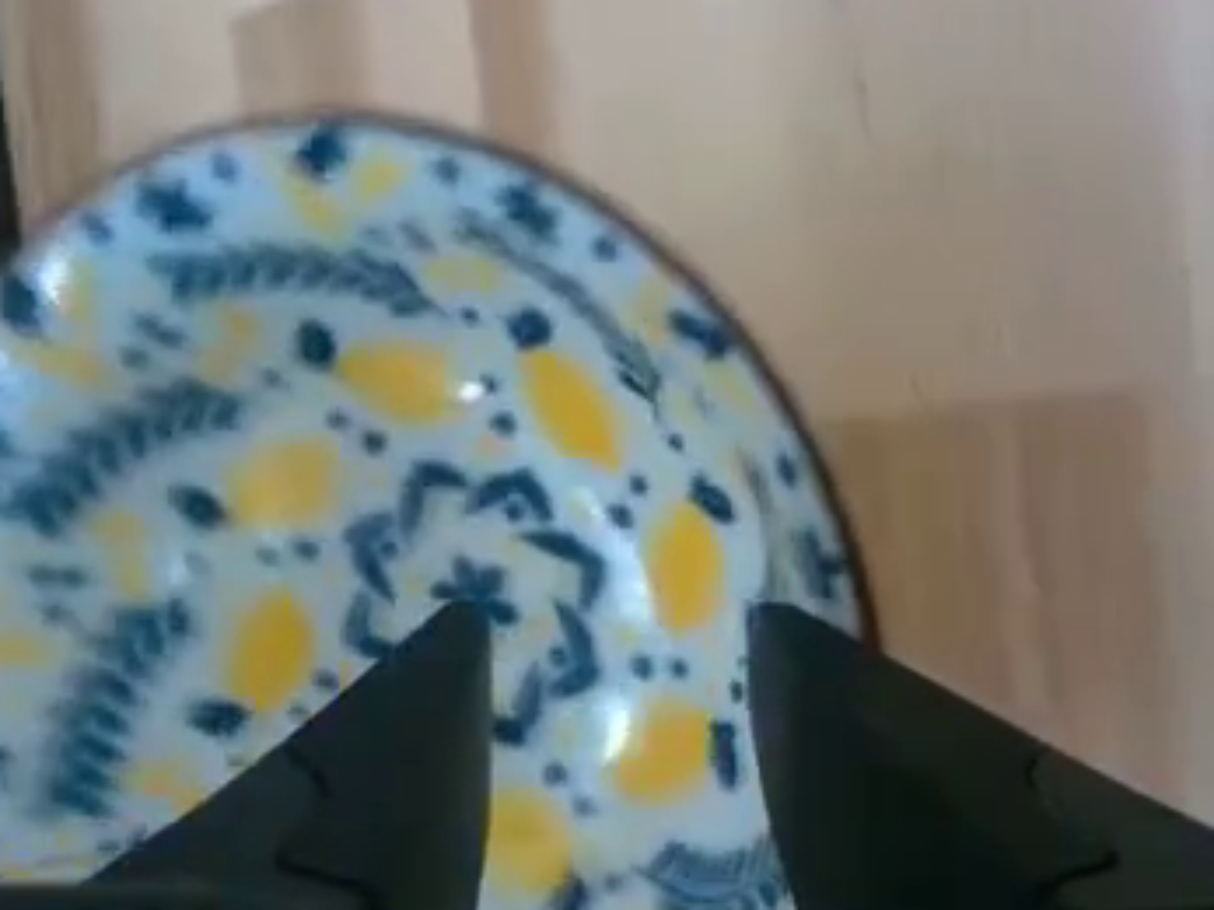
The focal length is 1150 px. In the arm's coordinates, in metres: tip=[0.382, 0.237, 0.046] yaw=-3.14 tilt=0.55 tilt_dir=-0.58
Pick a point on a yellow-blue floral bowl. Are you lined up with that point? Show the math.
Yellow-blue floral bowl: pixel (544, 572)
Where the gripper would land: (735, 588)
Error right in the image ≈ -0.025 m
Error up in the image ≈ 0.000 m
Image right, in the arm's axes = (cos(yaw), sin(yaw)) = (cos(-3.14), sin(-3.14)) = (-1.000, -0.002)
Image up, in the arm's axes = (-sin(yaw), cos(yaw)) = (0.002, -1.000)
Move = error right · image right + error up · image up = -0.025 · (-1.000, -0.002) + 0.000 · (0.002, -1.000) = (0.025, 0.000) m
Goal = tip + move = (0.382, 0.237) + (0.025, 0.000) = (0.407, 0.237) m
Distance to move = √(0.025² + 0.000²) = 0.025 m
Lined up (within 0.02 m)? 0.025 ≥ 0.02, so no
